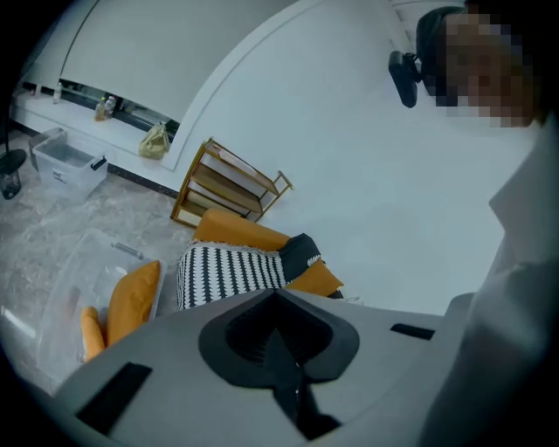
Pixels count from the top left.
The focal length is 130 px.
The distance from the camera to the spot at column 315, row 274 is 64.5 cm.
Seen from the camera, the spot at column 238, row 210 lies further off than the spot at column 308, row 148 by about 22.0 cm.
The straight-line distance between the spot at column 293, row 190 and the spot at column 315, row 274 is 85.5 cm.
